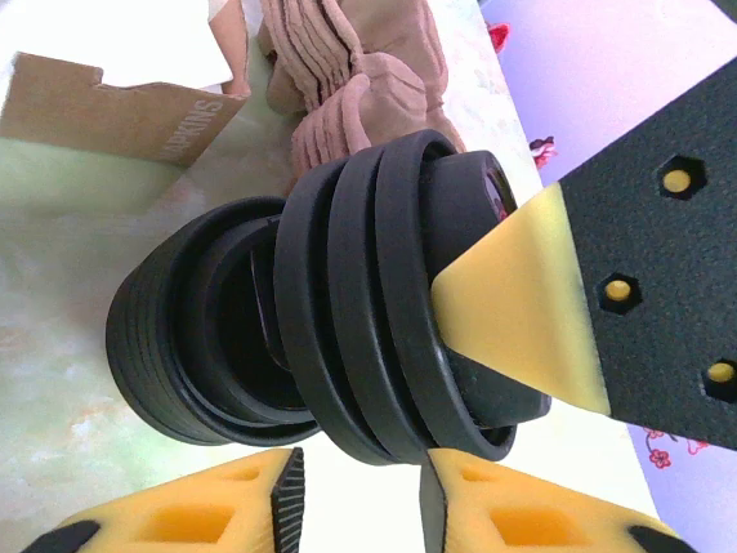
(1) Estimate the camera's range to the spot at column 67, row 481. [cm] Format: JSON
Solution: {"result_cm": 16.9}
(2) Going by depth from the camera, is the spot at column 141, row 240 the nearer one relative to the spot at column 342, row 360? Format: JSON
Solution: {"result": false}
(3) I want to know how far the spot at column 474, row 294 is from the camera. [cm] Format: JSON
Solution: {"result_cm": 9.4}
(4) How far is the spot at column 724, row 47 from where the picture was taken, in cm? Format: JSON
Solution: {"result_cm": 51.8}
